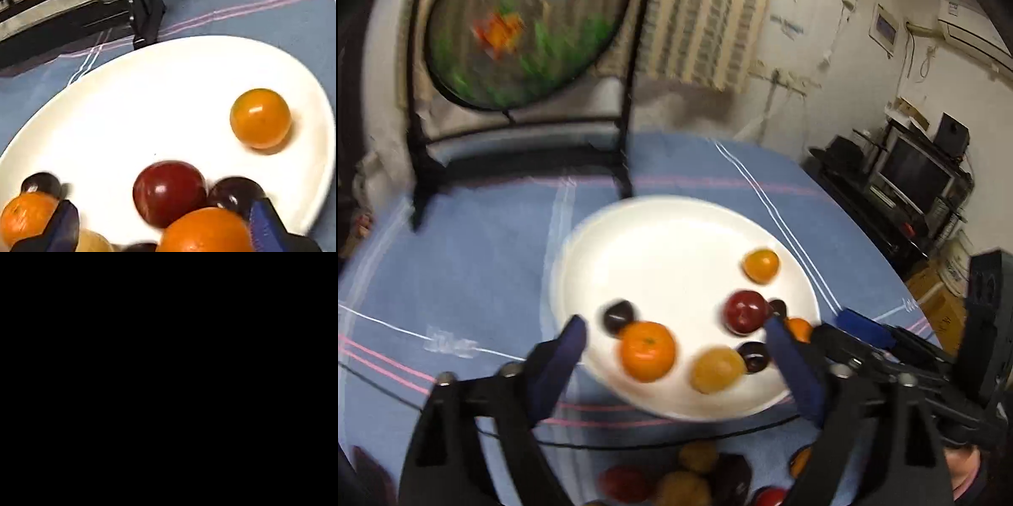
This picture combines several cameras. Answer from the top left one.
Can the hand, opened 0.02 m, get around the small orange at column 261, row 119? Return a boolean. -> false
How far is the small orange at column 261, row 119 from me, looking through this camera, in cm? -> Roughly 20.2 cm.
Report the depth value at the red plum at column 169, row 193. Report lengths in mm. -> 177 mm or so.
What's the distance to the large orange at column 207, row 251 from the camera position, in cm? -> Around 13.8 cm.
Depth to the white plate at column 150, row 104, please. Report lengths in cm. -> Roughly 29.9 cm.
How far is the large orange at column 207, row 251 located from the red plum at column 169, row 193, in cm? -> That's roughly 4.5 cm.
